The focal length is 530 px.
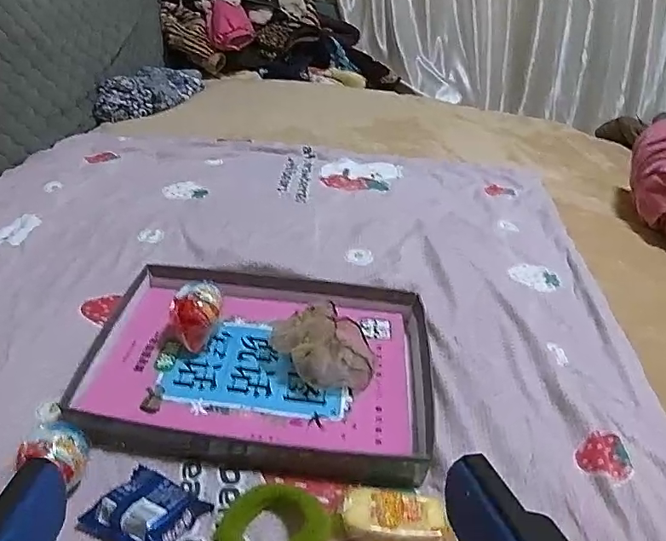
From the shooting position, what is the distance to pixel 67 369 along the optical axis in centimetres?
44.7

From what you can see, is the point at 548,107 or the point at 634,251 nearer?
the point at 634,251

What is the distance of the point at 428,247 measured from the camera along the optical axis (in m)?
0.686

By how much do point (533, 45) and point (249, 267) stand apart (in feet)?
8.043

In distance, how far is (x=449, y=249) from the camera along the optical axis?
2.270 feet

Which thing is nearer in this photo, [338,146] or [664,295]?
[664,295]

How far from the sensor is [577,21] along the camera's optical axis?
233.9 cm

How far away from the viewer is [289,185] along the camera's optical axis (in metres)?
0.842

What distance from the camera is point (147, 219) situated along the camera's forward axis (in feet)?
2.279

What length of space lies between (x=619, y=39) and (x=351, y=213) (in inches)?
100.51

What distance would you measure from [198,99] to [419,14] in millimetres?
1423

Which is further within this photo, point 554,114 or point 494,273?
point 554,114

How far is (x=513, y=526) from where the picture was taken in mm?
85

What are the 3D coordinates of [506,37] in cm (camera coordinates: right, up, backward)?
(91.0, 119.1, -238.5)

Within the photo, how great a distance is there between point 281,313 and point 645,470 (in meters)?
0.405

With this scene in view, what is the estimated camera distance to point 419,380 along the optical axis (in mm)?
471

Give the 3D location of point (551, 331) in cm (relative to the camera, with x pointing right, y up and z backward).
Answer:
(25.3, -6.5, -56.3)

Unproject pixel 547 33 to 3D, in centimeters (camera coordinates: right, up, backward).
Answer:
(114.8, 124.2, -238.0)

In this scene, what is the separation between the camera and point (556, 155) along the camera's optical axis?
125.8 centimetres

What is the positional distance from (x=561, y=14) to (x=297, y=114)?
1.919 metres

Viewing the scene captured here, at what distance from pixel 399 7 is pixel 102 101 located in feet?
5.401

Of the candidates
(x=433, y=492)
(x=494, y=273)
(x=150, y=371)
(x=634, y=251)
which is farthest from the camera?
(x=634, y=251)

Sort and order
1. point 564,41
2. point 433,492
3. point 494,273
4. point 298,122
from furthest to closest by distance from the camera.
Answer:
point 564,41
point 298,122
point 494,273
point 433,492
